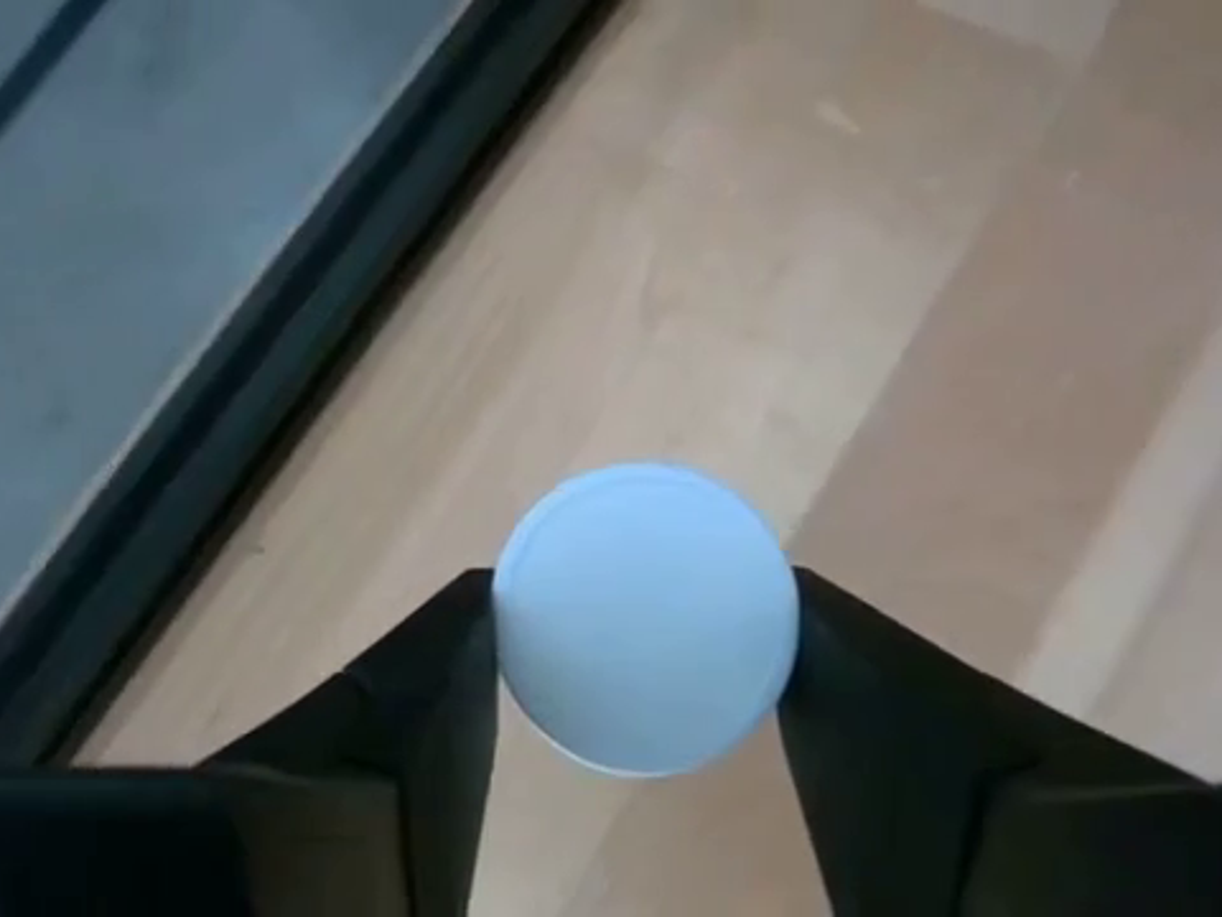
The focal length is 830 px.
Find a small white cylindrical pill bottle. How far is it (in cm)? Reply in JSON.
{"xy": [642, 615], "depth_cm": 9.4}
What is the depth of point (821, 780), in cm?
8.9
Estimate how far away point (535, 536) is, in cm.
9.7
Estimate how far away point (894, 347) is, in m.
0.17
